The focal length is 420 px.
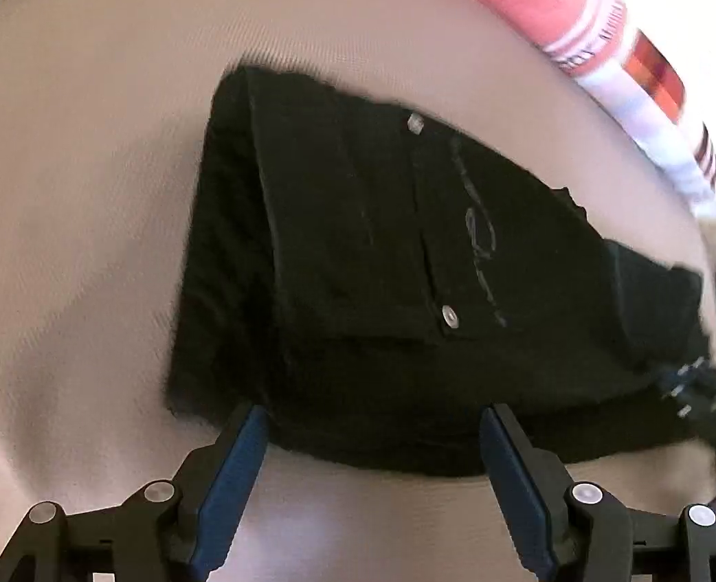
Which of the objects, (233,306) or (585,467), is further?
(585,467)

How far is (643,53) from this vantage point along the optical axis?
1.544 ft

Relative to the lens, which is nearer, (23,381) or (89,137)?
(23,381)

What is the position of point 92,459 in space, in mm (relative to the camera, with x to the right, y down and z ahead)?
(-109, 68, 138)

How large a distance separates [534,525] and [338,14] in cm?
36.4

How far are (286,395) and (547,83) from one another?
526 millimetres

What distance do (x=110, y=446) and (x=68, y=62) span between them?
0.677ft

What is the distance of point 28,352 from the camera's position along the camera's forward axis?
0.14 m

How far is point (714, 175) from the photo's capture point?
0.67 metres

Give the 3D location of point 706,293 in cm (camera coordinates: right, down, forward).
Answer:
(71.7, 0.2, 65.9)

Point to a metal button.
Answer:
[450, 317]

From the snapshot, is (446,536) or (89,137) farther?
(446,536)

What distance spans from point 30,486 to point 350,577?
0.525 feet

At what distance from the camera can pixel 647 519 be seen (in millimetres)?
64

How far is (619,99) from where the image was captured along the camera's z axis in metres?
0.54

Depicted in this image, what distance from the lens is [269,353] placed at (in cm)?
17.7

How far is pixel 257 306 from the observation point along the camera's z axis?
0.594ft

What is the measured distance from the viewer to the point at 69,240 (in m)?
0.16
